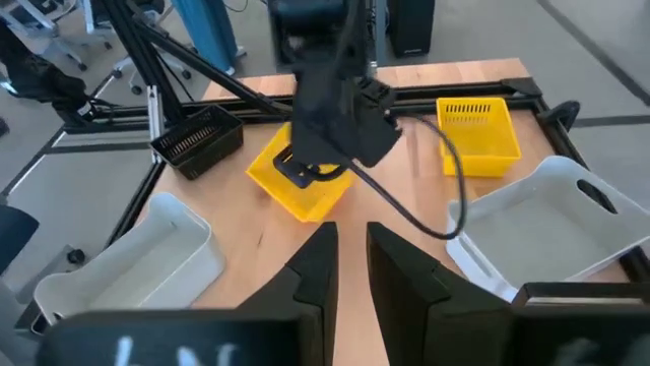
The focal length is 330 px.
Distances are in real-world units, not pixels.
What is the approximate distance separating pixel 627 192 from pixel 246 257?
1563 millimetres

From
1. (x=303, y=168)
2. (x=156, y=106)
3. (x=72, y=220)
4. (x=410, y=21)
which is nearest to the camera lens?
(x=303, y=168)

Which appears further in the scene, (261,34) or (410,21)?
(261,34)

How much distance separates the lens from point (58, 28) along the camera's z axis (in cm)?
285.0

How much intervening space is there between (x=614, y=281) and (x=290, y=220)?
433 millimetres

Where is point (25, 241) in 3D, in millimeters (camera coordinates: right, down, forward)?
(-946, 187, 1039)

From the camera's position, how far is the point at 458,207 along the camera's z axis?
16.84 inches

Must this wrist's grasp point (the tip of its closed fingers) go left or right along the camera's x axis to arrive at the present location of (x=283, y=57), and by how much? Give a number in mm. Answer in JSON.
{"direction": "left", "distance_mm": 43}

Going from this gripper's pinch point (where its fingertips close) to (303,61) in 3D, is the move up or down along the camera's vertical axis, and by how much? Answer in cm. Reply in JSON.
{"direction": "up", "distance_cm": 12.1}

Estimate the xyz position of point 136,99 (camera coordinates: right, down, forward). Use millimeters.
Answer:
(-1420, -641, 2501)

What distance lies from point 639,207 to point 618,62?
7.097 ft

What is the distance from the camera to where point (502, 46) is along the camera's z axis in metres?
2.158

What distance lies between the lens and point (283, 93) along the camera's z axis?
76.8 centimetres

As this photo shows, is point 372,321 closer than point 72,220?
Yes

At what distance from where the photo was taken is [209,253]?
432 mm

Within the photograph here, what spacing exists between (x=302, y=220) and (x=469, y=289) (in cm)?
43.0

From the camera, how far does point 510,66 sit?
0.734m

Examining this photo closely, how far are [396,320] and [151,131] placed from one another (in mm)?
685

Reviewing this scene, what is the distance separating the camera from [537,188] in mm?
482

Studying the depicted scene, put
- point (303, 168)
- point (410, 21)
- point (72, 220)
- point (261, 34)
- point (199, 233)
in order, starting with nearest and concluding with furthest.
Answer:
point (303, 168), point (199, 233), point (72, 220), point (410, 21), point (261, 34)

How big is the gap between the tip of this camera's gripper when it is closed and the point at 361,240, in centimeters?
38.8

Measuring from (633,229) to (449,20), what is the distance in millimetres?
2508

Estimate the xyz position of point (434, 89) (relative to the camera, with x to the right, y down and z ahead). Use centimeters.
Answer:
(23.3, -19.4, 68.4)

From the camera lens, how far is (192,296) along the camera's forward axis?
44.1 centimetres

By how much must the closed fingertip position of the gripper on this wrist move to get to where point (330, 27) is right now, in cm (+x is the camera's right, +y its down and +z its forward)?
(-0.4, -14.7, 16.3)

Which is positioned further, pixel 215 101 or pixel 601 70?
pixel 601 70

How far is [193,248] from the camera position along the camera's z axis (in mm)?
495
